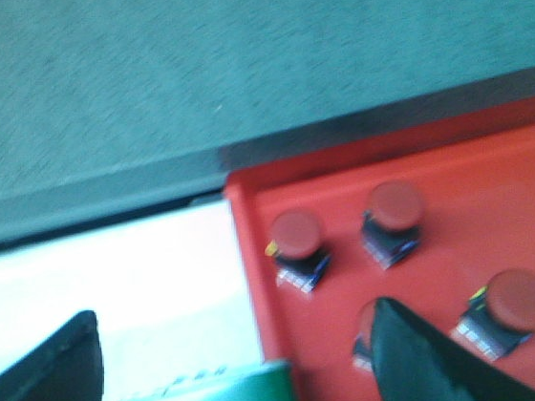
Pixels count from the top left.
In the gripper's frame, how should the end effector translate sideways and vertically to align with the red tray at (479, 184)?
Shift 20.3 cm right and 4.7 cm down.

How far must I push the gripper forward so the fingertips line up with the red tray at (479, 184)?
28.4 cm along the approach axis.

